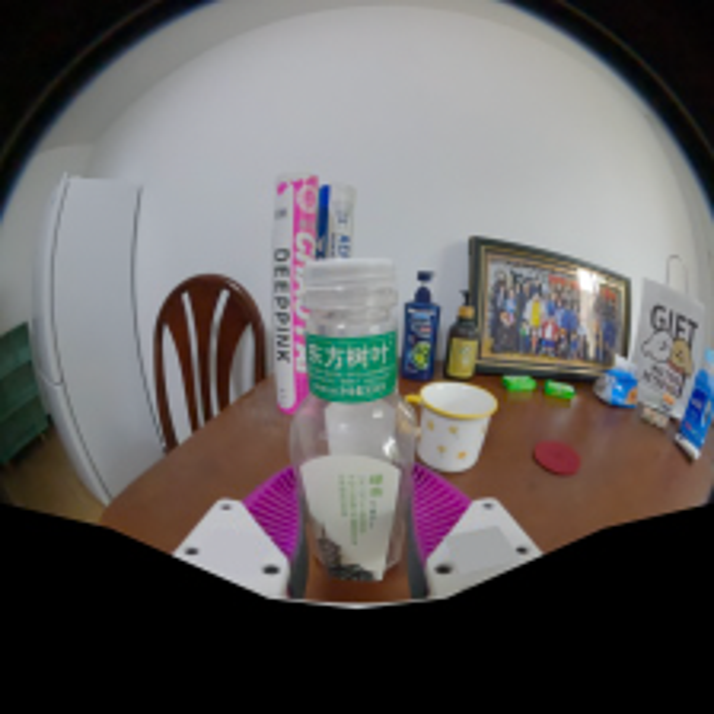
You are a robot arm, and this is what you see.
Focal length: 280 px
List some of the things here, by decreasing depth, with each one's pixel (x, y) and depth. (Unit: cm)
1. brown wooden chair: [199, 291]; 67.2 cm
2. framed group photo: [543, 313]; 61.2 cm
3. amber pump bottle: [463, 336]; 57.0 cm
4. blue pump bottle: [422, 317]; 56.1 cm
5. green small box: [514, 384]; 55.7 cm
6. green small box: [553, 387]; 52.9 cm
7. blue toothpaste tube: [336, 205]; 42.5 cm
8. red round coaster: [556, 457]; 31.6 cm
9. white mug: [454, 415]; 28.6 cm

